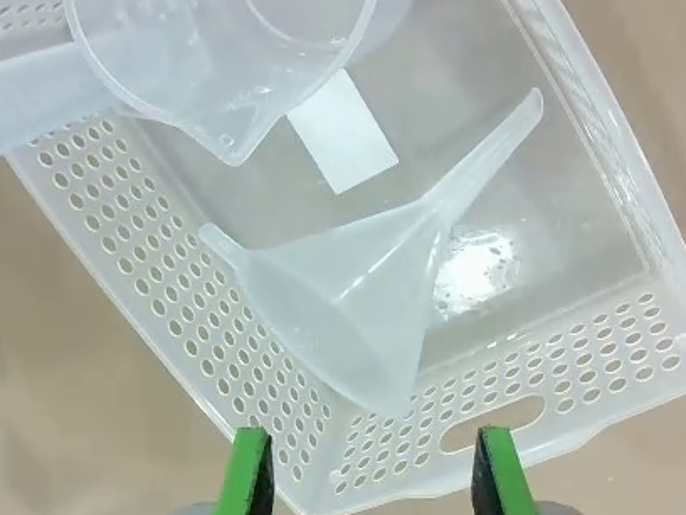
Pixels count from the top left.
Q: Determine whether the surface at x=120, y=493 is located at a distance greater than 0.6 metres from the camera. True or false?
A: false
Q: From the camera's point of view, which is nearer: the surface at x=7, y=123 or the surface at x=649, y=93?
A: surface at x=7, y=123
Q: depth from camera for the surface at x=379, y=229
Give it in m. Roughly is fine.
A: 0.30
Q: Estimate depth: the surface at x=51, y=374. Give it in m. Roughly is fine.
A: 0.40
